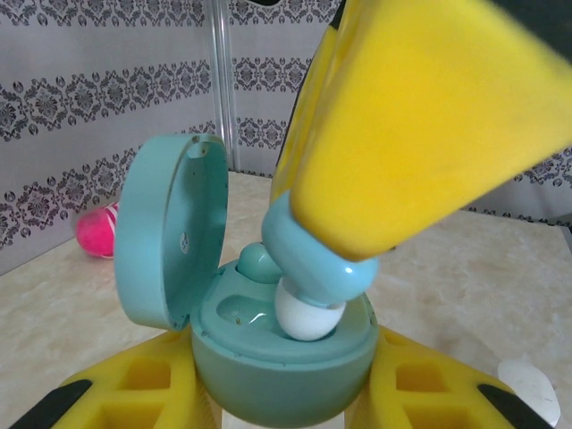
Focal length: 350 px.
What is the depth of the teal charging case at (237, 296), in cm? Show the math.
True size ≈ 5.7 cm
Edge pixels: (127, 177), (343, 410)
Size in pixels = √((343 - 127)² + (410 - 177)²) = 318 px
Depth = focal length × true size / size in pixels = 350 × 5.7 / 318 = 6.3 cm
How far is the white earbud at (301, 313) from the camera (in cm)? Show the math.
True size ≈ 1.2 cm
Edge pixels: (275, 302), (334, 327)
Size in pixels = √((334 - 275)² + (327 - 302)²) = 64 px
Depth = focal length × true size / size in pixels = 350 × 1.2 / 64 = 6.6 cm
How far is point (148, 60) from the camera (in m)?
0.64
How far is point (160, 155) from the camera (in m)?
0.06
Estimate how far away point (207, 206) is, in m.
0.10
